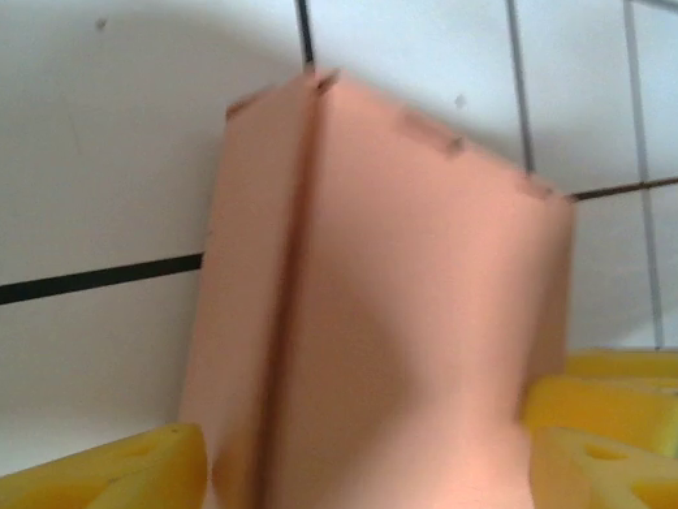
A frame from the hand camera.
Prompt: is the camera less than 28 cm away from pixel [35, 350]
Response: yep

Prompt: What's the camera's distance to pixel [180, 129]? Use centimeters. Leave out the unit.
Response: 13.0

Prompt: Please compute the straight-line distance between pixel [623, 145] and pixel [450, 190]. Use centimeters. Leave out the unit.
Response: 18.7

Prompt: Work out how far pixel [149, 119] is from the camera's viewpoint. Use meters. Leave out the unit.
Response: 0.126

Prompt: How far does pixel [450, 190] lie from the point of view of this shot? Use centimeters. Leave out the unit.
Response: 11.5

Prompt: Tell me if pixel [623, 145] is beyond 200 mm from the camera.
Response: yep

